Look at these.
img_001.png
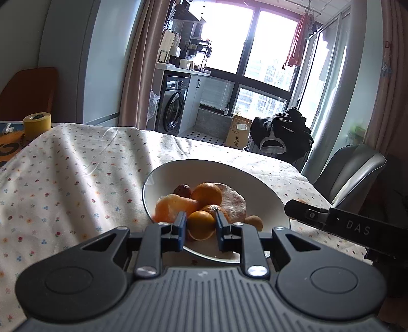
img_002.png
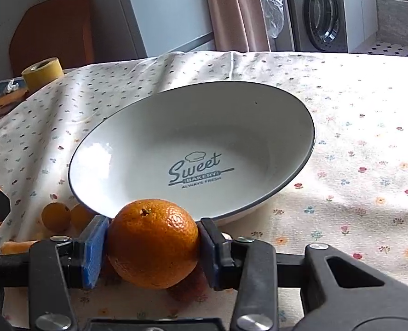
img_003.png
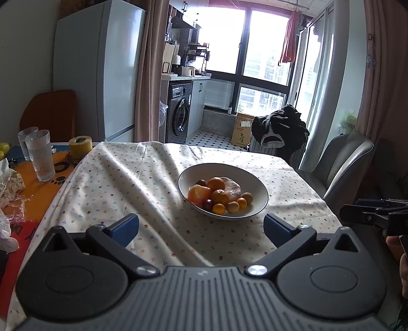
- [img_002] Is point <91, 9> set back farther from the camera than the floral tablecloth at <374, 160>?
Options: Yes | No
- Yes
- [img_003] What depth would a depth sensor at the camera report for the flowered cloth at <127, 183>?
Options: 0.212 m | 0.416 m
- 0.416 m
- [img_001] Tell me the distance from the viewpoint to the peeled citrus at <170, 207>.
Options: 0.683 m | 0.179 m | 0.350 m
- 0.179 m
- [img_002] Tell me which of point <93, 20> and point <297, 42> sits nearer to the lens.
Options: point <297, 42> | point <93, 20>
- point <93, 20>
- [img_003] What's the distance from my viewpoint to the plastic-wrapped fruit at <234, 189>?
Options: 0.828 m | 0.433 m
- 0.433 m
